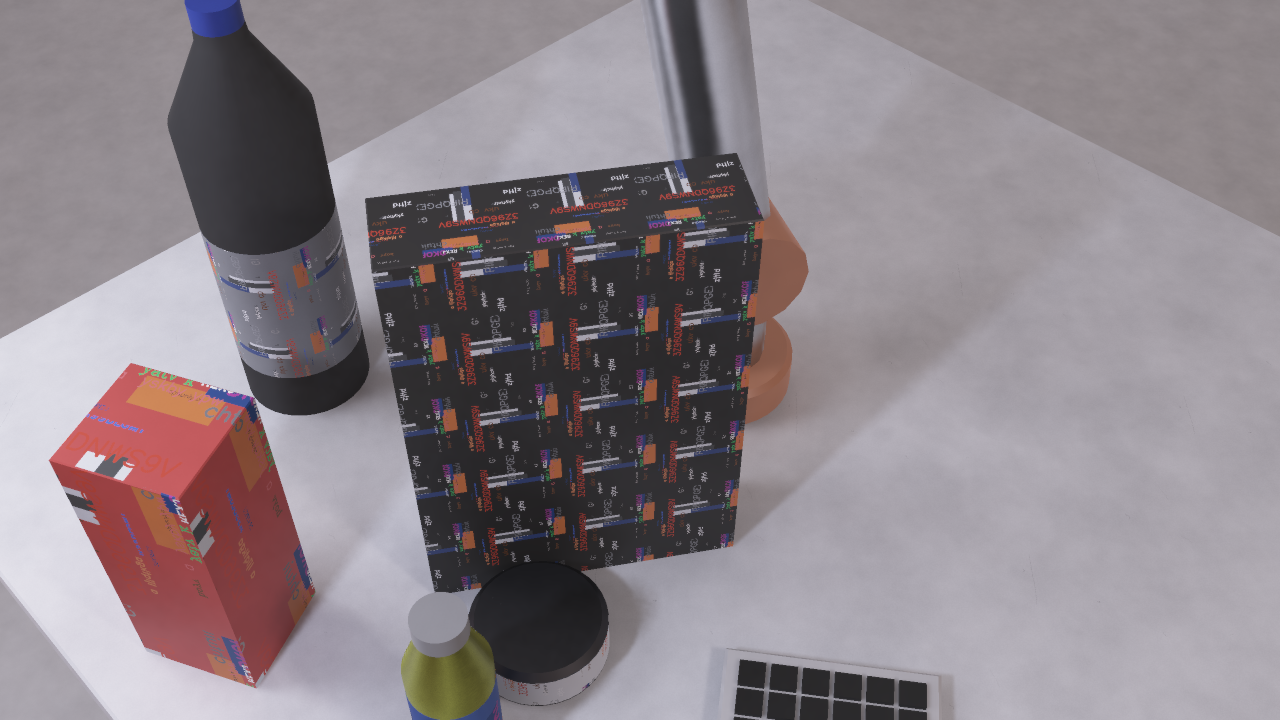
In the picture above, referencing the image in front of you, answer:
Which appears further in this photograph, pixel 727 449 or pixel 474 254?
pixel 727 449

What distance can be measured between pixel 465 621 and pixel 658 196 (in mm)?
235

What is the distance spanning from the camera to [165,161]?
2412mm

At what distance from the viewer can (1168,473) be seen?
35.81 inches

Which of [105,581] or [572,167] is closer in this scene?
[105,581]

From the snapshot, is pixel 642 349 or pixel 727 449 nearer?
pixel 642 349

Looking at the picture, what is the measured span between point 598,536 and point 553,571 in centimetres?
3.7

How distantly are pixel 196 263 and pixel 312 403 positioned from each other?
0.201 m

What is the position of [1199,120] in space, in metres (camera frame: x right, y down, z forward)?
(1.069, -0.458, 2.512)

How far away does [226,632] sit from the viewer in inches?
29.51

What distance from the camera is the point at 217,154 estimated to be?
2.535 feet

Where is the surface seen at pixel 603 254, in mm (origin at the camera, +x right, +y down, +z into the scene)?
(-18, -53, 655)

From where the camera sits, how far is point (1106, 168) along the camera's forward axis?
1140mm

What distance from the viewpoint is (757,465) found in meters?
0.913

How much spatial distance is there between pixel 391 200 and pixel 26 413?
17.04 inches

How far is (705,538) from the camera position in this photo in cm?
85.2

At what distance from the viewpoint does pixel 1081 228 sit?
3.563 ft
